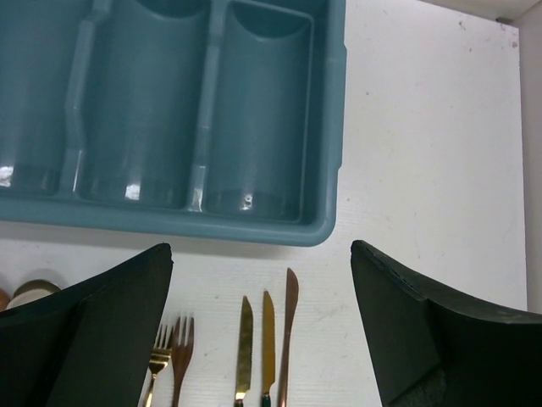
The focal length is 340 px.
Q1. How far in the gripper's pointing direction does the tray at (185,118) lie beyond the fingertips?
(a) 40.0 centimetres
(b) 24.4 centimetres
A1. (b)

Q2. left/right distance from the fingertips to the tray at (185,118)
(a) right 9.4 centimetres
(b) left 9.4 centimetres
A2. (b)

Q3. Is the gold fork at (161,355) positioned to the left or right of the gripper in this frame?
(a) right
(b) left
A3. (b)

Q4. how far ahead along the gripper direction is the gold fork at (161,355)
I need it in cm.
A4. 2.6 centimetres.

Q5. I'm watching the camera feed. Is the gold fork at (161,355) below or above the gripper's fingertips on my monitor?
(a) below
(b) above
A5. (a)

